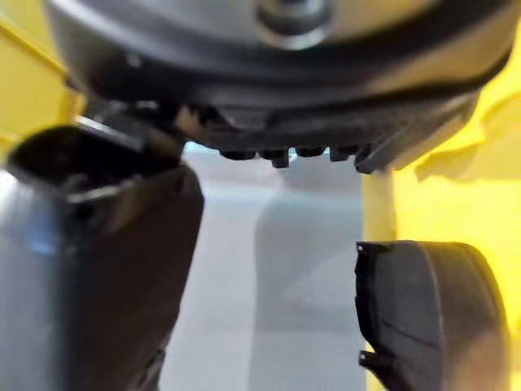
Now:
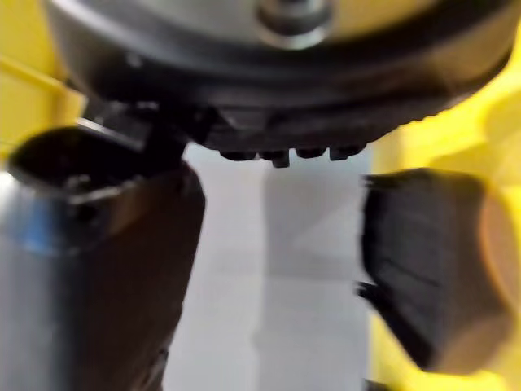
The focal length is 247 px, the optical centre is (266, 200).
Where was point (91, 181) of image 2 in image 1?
on the gripper
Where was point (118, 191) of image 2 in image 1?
on the gripper
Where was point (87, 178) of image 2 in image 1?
on the gripper
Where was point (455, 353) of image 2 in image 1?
out of view
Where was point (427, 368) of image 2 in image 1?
out of view
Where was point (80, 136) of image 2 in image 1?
on the gripper
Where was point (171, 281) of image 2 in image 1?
on the gripper
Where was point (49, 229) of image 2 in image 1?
on the gripper
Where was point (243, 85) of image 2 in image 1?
on the gripper
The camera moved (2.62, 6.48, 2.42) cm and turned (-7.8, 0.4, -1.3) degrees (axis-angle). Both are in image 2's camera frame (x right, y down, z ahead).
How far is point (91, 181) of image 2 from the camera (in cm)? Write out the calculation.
Match in image 1: it moves with the camera, so can't triangulate
Depth ~ 4.5 cm
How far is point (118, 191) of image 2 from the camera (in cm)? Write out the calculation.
Match in image 1: it moves with the camera, so can't triangulate
Depth ~ 4.3 cm
